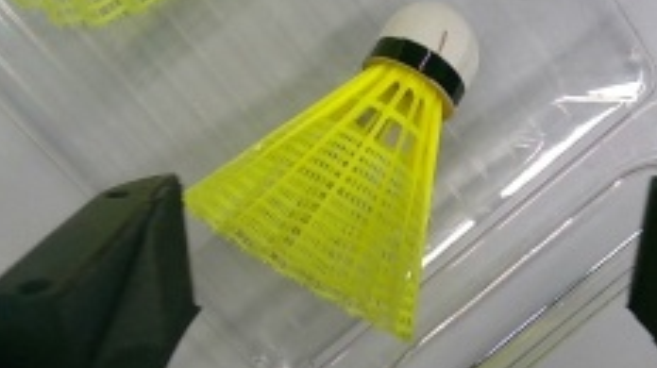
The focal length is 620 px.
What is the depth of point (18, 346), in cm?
7.0
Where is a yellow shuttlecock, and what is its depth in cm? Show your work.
Position in the image: (315, 202)
Endpoints: (292, 276), (440, 6)
Size in pixels = √((440 - 292)² + (276 - 6)²) = 308 px
True size ≈ 7.7 cm
Distance = focal length · true size / size in pixels = 620 · 7.7 / 308 = 15.5 cm
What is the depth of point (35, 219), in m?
0.171
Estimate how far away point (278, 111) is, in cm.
17.4
